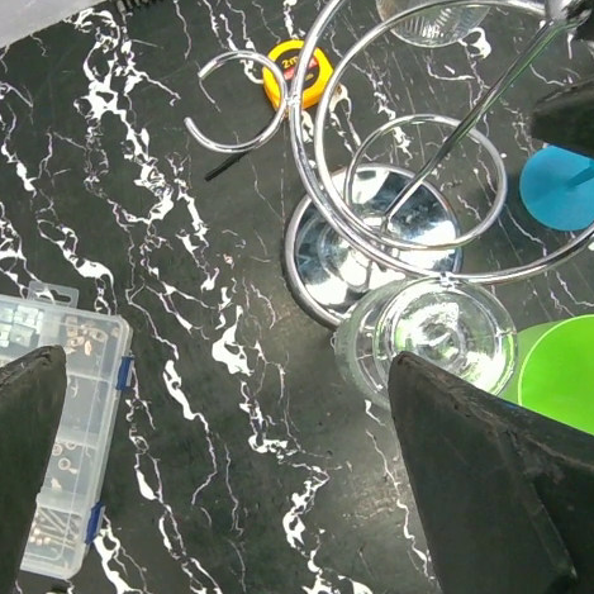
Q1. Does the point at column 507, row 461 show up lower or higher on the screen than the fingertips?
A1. lower

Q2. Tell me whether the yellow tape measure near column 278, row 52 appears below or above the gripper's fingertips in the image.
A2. above

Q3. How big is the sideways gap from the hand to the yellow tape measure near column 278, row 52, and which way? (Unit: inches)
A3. right: 1.6 inches

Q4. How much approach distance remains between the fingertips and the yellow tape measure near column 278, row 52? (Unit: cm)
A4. 37.7 centimetres

